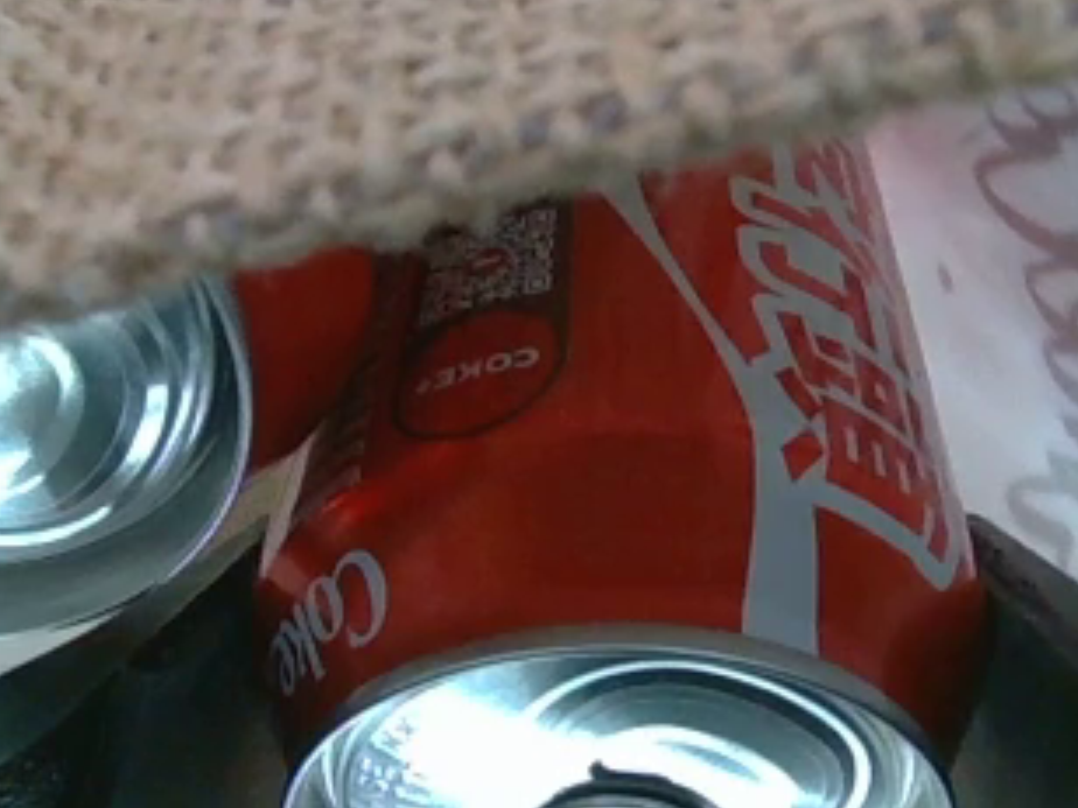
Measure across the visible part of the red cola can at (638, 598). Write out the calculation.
Real span ≈ 5.7 cm
Edges: (274, 681), (963, 525)
Span in the image = √((963 - 274)² + (681 - 525)²) = 706 px
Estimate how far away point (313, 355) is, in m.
0.102
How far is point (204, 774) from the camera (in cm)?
10.8
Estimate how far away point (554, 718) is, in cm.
10.3
